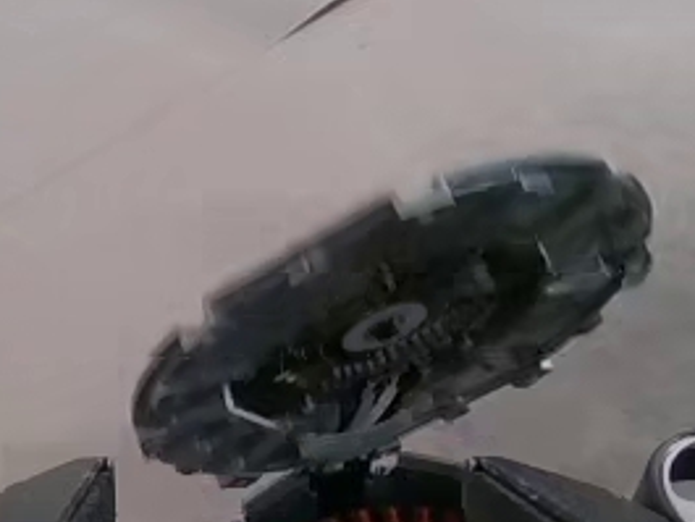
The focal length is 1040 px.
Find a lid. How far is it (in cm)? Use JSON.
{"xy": [439, 300], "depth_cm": 14.7}
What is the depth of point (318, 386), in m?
0.160
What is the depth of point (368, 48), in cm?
43.4
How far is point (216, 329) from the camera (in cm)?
14.4
